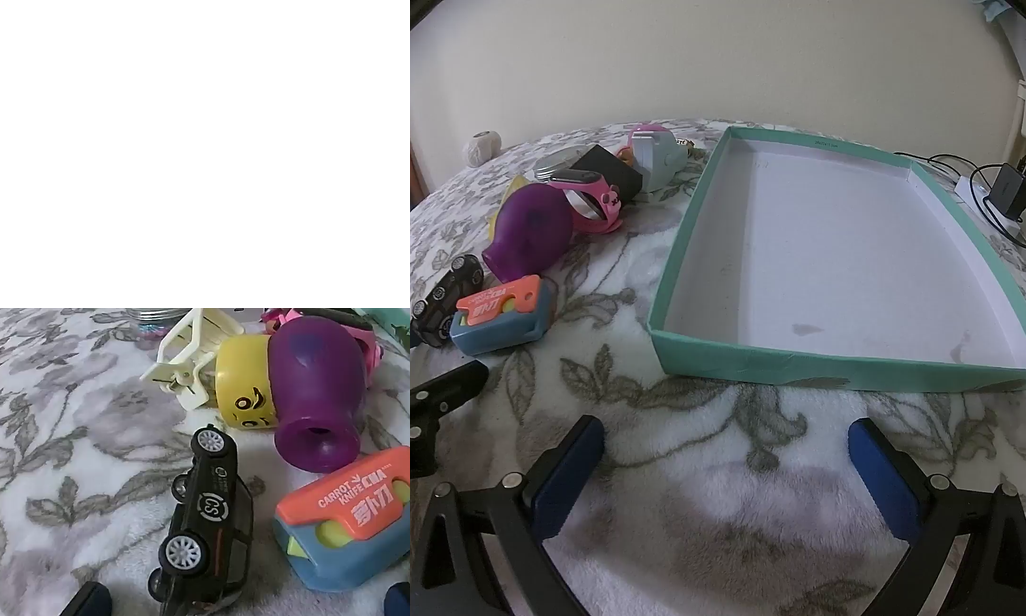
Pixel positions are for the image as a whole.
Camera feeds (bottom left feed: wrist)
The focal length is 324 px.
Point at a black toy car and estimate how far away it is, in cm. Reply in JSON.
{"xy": [205, 536], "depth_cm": 9.2}
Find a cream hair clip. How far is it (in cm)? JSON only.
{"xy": [190, 357], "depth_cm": 14.8}
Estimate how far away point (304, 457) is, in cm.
13.2
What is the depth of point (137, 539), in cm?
12.4
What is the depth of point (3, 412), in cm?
18.3
